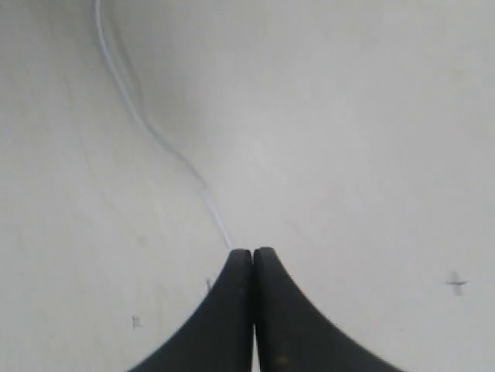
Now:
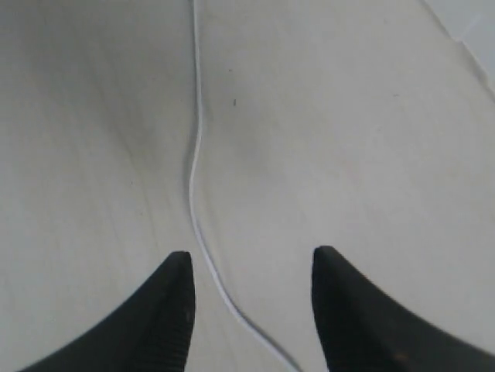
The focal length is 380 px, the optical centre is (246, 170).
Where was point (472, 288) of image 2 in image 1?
[348, 114]
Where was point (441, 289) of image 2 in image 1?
[322, 115]
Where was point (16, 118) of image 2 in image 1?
out of view
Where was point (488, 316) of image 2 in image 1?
[359, 135]
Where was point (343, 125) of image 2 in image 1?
out of view
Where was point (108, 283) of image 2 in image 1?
[23, 115]
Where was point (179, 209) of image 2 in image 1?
[90, 49]
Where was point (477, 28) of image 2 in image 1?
out of view
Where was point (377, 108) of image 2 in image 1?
out of view
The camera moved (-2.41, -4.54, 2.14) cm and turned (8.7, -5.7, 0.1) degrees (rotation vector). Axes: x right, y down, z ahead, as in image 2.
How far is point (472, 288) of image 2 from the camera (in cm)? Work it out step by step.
In image 1: (348, 114)
Lens distortion: small
Corrected for the turn = (348, 114) rotated by (-8.7, 5.7, -0.1) degrees = (388, 171)
Disparity in y = 171 − 288 = -117 px
Pixels from centre = 171 − 170 = 1 px
Depth = (focal length × move down − pixels from centre × move ahead) ÷ disparity = (380 × (-4.54) − 1 × 2.14) ÷ (-117) = (-1725.2 − 2.14) ÷ (-117) = -1727.34 ÷ (-117) = 14.8 cm
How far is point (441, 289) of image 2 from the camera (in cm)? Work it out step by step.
In image 1: (322, 115)
Lens distortion: small
Corrected for the turn = (322, 115) rotated by (-8.7, 5.7, -0.1) degrees = (361, 172)
Disparity in y = 172 − 289 = -117 px
Pixels from centre = 172 − 170 = 2 px
Depth = (focal length × move down − pixels from centre × move ahead) ÷ disparity = (380 × (-4.54) − 2 × 2.14) ÷ (-117) = (-1725.2 − 4.28) ÷ (-117) = -1729.48 ÷ (-117) = 14.8 cm
